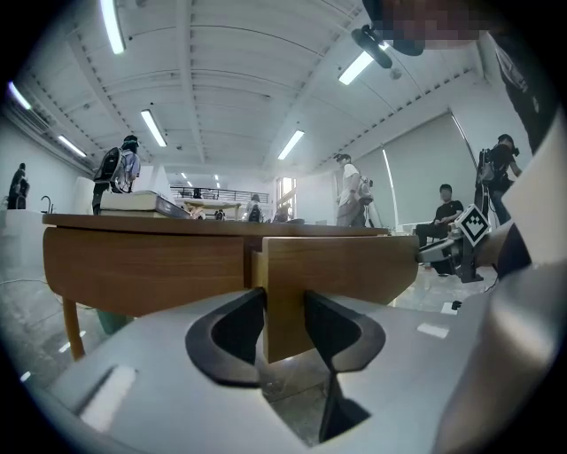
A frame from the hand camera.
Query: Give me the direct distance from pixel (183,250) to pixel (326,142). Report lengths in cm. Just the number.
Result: 399
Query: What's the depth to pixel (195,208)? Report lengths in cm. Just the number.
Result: 84
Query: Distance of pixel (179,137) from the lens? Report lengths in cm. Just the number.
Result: 254
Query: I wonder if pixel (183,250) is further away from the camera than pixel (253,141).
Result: No.
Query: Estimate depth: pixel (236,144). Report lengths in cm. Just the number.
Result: 323
